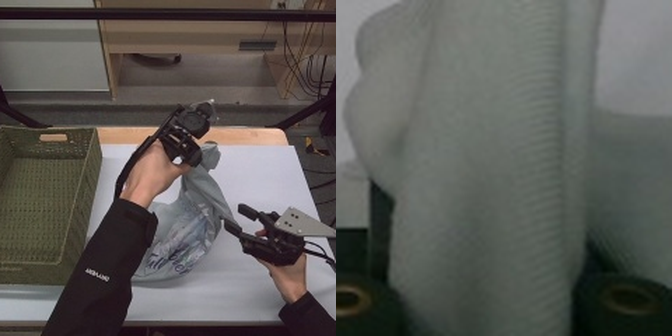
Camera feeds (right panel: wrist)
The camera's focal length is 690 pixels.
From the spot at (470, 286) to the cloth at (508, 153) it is 1.6 cm.
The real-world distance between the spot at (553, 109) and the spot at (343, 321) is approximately 3.5 cm.
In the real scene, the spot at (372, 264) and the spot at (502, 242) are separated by 2.2 cm, point to point.
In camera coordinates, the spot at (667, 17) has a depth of 35.3 cm.
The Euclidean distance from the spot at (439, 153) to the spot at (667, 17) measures 28.9 cm.
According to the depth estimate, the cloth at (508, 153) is 8.3 cm from the camera.
